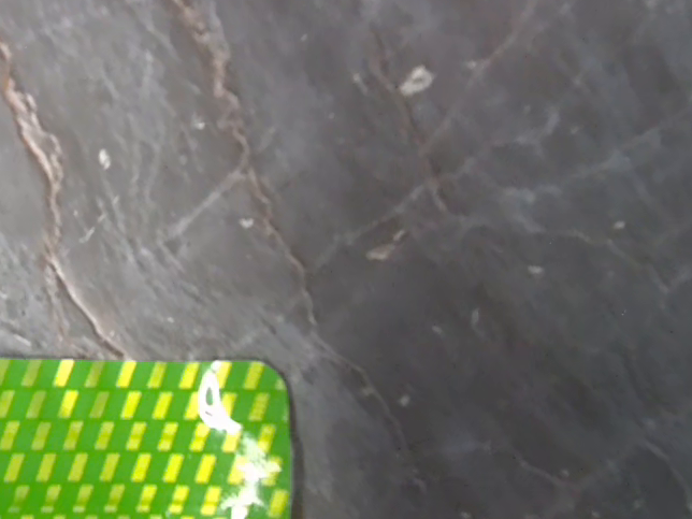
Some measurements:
**what is distance of the green cookie packet near <26, 470> to the camera
(in cm)**
8 cm

**I'd like the distance from the camera to the spot at pixel <537, 399>. (in cm)**
12 cm

**how far past the spot at pixel <127, 126> is the spot at pixel <543, 185>, depth-wise
(in cm)**
2 cm

**Hey, which is nearer the camera, the spot at pixel <597, 431> or the spot at pixel <139, 356>?**
the spot at pixel <139, 356>

**What distance is there between the green cookie packet near <26, 470> and the spot at pixel <195, 430> (cm)?**
2 cm

**What's the straight distance from the spot at pixel <543, 185> over to the spot at pixel <139, 356> (cm)?**
6 cm

